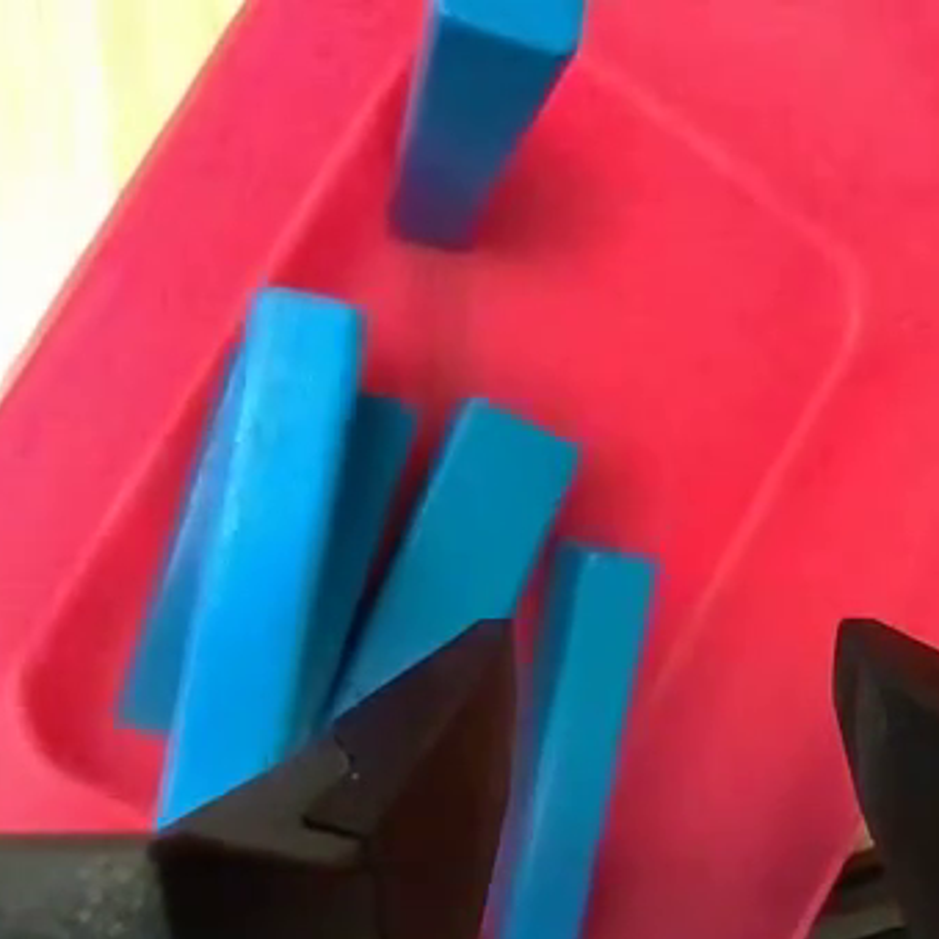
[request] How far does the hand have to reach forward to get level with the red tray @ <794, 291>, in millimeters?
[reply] about 102 mm
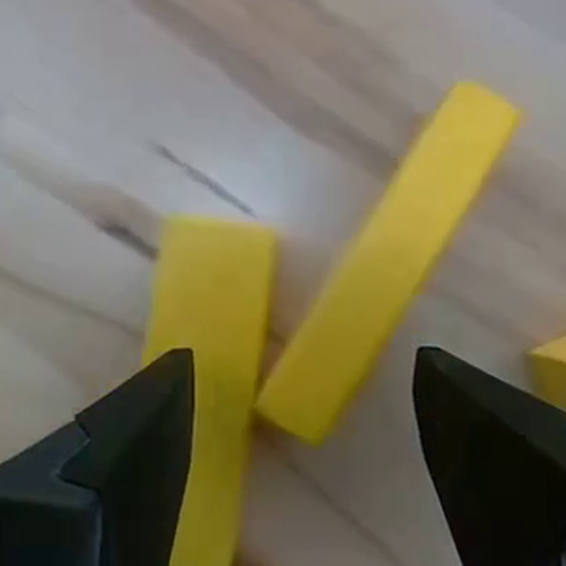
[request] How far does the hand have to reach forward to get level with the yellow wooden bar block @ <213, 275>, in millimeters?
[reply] about 16 mm
